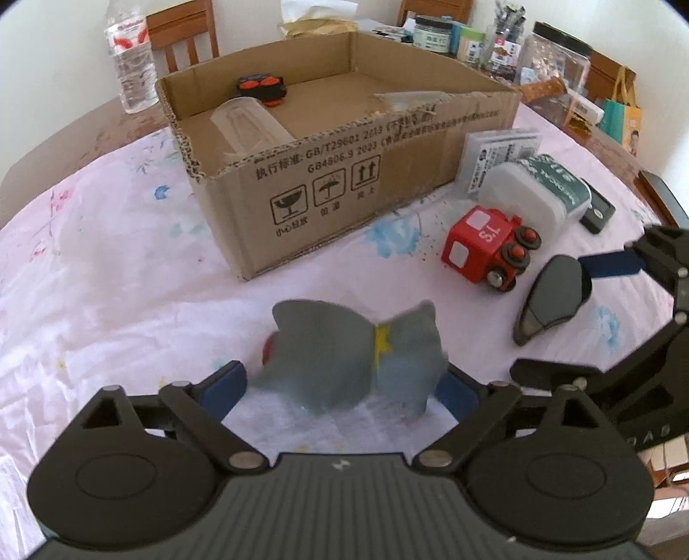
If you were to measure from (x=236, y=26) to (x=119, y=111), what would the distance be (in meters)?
0.879

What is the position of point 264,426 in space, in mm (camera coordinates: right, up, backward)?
(-35, -64, -137)

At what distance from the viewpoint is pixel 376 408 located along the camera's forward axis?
14.3 centimetres

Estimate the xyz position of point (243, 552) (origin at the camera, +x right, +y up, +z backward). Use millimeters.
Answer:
(-15, -40, -35)

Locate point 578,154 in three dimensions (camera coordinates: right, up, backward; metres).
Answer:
(0.296, 0.168, -0.290)

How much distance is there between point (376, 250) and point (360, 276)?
22 millimetres

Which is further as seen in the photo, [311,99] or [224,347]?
[311,99]

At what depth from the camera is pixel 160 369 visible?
5.85 inches

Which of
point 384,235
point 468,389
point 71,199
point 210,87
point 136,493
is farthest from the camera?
point 210,87

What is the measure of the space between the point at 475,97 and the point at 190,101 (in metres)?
0.281

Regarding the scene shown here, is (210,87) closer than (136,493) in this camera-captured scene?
No

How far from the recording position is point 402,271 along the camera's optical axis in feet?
0.612

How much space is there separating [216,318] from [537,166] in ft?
0.782

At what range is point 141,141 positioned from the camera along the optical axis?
0.281 meters

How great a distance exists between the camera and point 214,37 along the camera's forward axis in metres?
0.813

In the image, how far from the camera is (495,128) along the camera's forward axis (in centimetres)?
20.4

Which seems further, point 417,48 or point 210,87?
point 210,87

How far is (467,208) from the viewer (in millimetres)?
218

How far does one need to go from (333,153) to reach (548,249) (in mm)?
171

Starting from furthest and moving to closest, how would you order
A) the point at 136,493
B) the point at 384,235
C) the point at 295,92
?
the point at 295,92 > the point at 384,235 > the point at 136,493

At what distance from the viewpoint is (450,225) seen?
209mm

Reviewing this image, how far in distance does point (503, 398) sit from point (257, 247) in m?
0.135

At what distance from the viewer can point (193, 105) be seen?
0.278m
